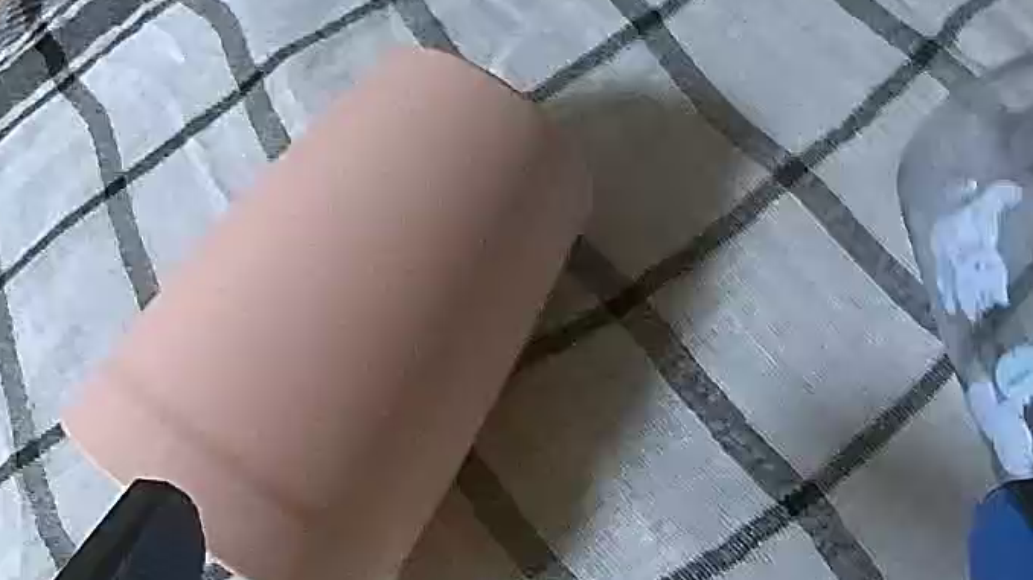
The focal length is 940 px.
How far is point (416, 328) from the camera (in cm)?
16.4
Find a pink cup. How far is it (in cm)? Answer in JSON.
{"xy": [311, 373], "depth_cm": 15.3}
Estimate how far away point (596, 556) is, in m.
0.191
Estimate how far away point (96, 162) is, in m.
0.264
